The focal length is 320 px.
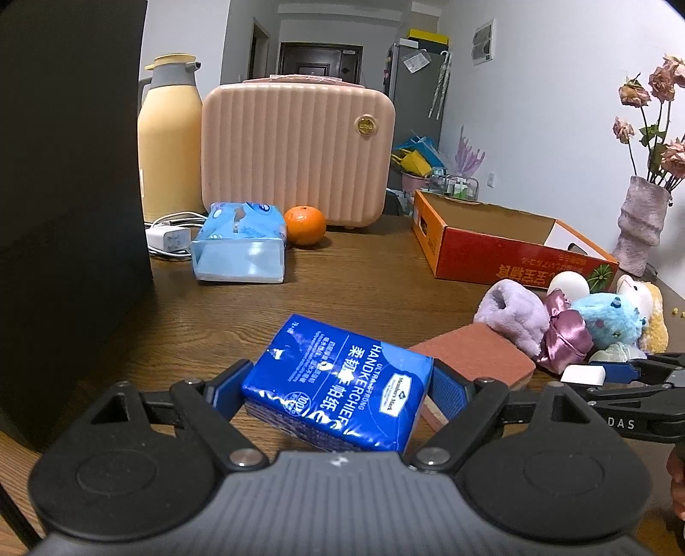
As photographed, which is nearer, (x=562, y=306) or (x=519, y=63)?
(x=562, y=306)

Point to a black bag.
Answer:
(64, 192)

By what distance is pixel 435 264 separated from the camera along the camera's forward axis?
0.40m

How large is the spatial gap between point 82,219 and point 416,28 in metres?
3.90

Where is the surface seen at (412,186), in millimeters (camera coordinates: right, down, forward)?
(617, -860, 2627)

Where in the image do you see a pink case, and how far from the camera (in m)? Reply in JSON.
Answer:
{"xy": [299, 149], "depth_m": 0.446}

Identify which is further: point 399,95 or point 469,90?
point 399,95

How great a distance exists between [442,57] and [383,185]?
2864mm

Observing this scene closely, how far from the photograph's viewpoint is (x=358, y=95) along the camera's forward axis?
40.9cm

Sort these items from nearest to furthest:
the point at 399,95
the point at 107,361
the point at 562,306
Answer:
the point at 107,361 < the point at 562,306 < the point at 399,95

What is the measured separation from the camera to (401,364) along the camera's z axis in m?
0.13

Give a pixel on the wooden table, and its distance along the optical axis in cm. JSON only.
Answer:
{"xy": [351, 291], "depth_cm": 35.3}

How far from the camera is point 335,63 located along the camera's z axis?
12.513 ft

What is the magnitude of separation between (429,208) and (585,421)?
0.41 meters

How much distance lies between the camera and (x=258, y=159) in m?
0.45

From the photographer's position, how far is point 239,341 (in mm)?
263

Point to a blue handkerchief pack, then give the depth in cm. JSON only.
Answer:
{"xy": [338, 377], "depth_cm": 12.6}

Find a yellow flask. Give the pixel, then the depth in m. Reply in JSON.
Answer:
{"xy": [169, 141], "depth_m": 0.434}

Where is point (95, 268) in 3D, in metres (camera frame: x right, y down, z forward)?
(-0.210, -0.015, 0.214)

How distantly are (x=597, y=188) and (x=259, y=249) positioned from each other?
123.5 centimetres

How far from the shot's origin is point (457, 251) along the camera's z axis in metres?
0.38

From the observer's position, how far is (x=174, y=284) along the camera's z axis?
0.33 meters

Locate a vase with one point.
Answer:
(642, 223)
